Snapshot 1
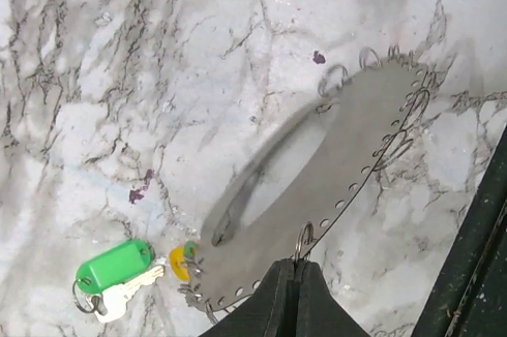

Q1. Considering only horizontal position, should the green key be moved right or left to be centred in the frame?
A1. Right.

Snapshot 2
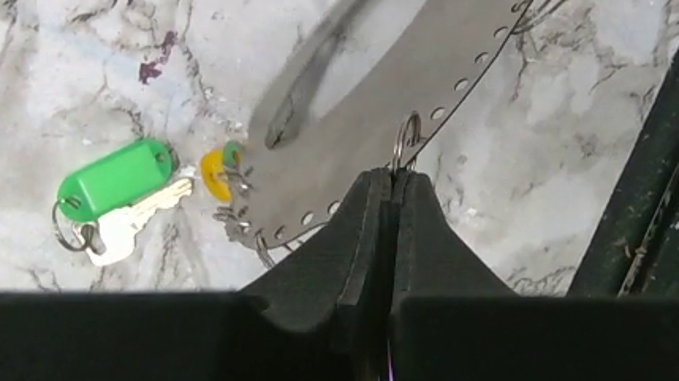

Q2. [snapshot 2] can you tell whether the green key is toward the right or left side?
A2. Left.

